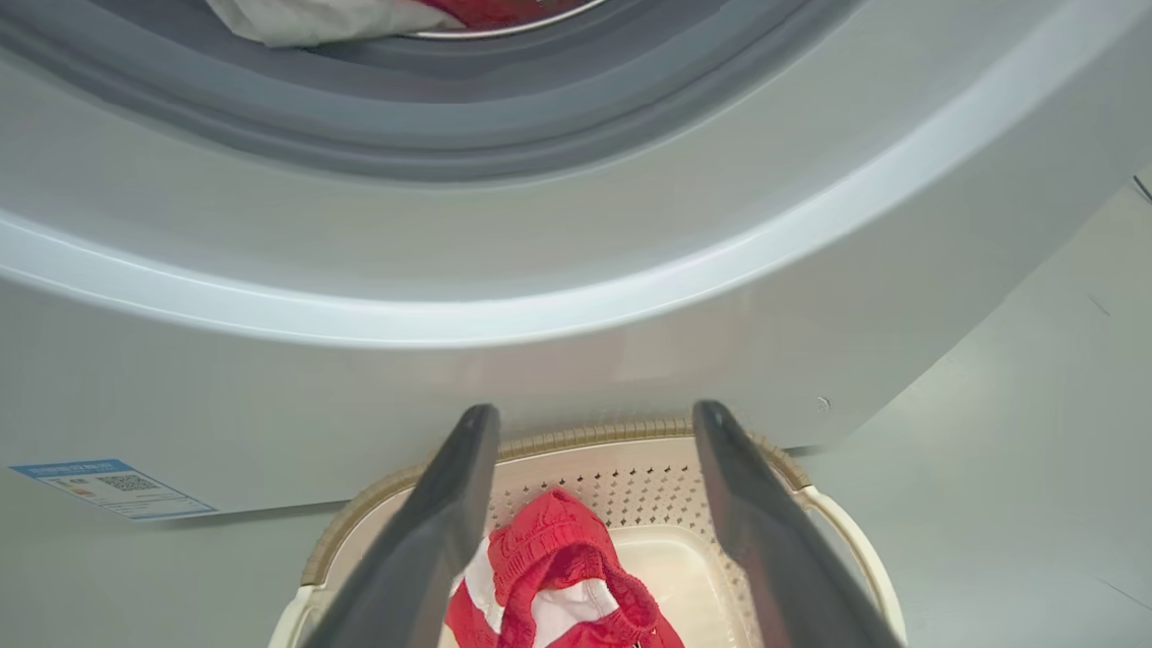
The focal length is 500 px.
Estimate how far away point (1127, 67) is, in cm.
14.3
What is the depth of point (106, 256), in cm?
17.0
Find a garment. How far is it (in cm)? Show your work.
Pixel: (316, 17)
Edge pixels: (214, 10), (439, 10)
Size in pixels = 439 − 214 = 225 px
Physical size ≈ 5.8 cm
Distance from the camera = focal length × physical size ÷ size in pixels = 500 × 5.8 ÷ 225 = 12.9 cm
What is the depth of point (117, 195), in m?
0.159
